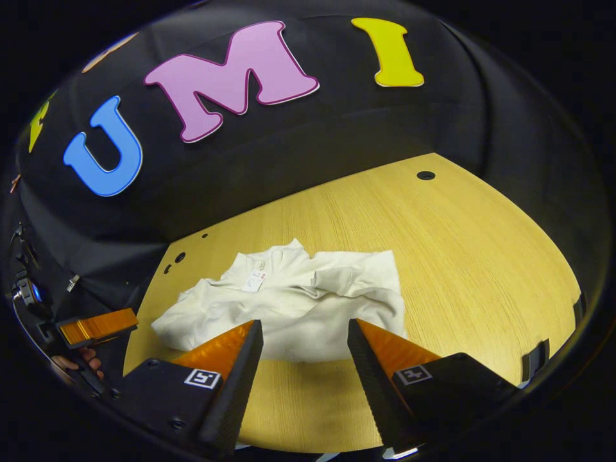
pixel [346, 321] z-depth (inches) = 9.9
pixel [181, 131] z distance from camera (inches) = 14.3
farther from viewpoint pixel [314, 180] vs pixel [453, 276] = pixel [314, 180]
closer: pixel [258, 284] or pixel [292, 360] = pixel [292, 360]
